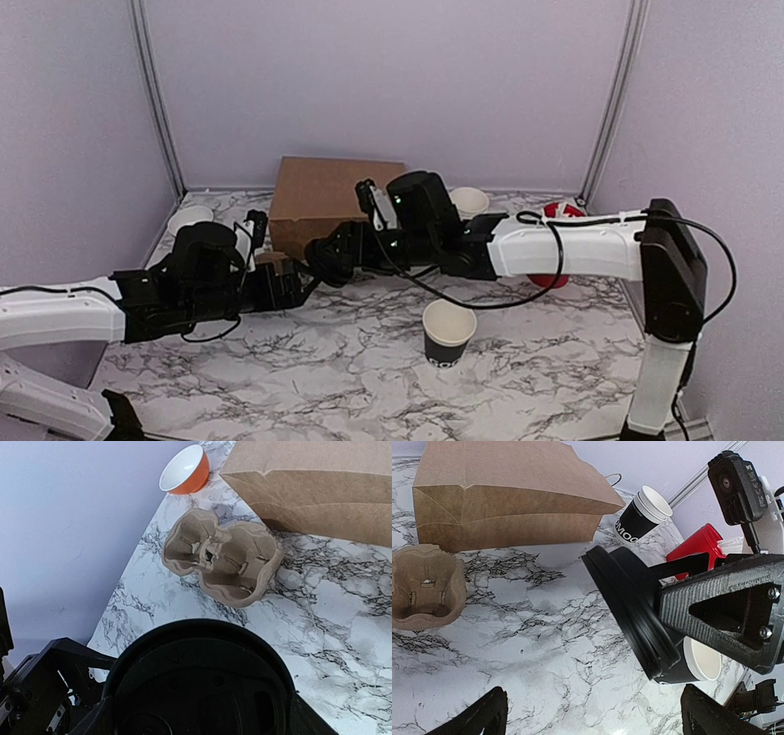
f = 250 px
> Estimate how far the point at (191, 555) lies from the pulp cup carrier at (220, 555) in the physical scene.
Approximately 102 millimeters.
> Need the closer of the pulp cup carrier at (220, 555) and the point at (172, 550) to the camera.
That would be the pulp cup carrier at (220, 555).
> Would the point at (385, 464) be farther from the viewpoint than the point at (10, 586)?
No.
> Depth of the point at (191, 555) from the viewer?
411 millimeters, roughly.
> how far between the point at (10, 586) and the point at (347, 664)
My estimate is 631 millimeters.
